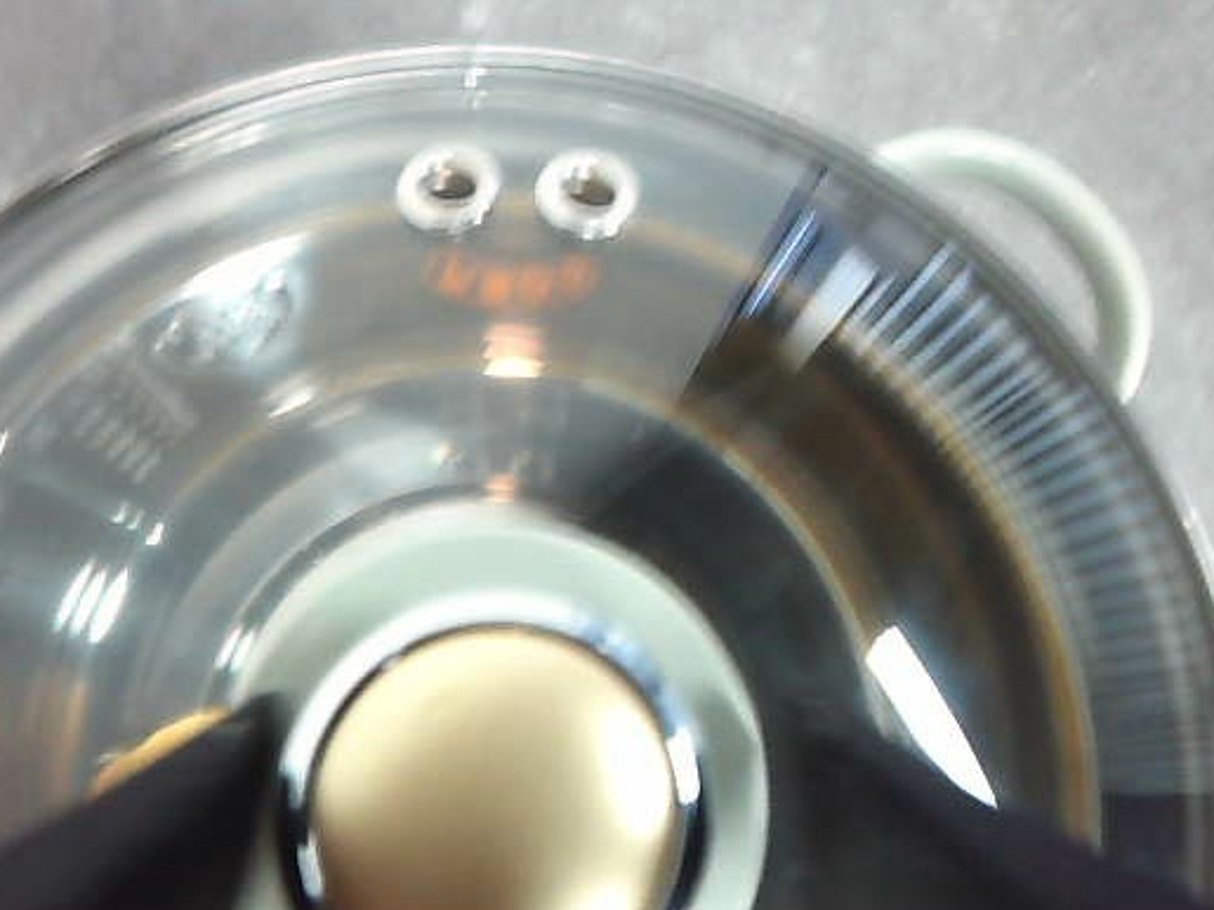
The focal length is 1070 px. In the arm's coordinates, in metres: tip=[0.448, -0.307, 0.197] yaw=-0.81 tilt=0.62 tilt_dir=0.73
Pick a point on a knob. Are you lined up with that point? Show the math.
Knob: pixel (493, 823)
Going straight down, the gripper lands at: (530, 724)
Error right in the picture ~ -0.004 m
Error up in the picture ~ -0.011 m
Picture right, in the arm's axes = (cos(yaw), sin(yaw)) = (cos(-0.81), sin(-0.81)) = (0.689, -0.724)
Picture up, in the arm's axes = (-sin(yaw), cos(yaw)) = (0.724, 0.689)
Move = error right * picture right + error up * picture up = -0.004 * (0.689, -0.724) + (-0.011) * (0.724, 0.689) = (-0.011, -0.005) m
Goal = tip + move = (0.448, -0.307) + (-0.011, -0.005) = (0.437, -0.312) m
Distance to move = sqrt((-0.011)**2 + (-0.005)**2) = 0.012 m
Lined up (within 0.02 m)? 0.012 < 0.02, so yes
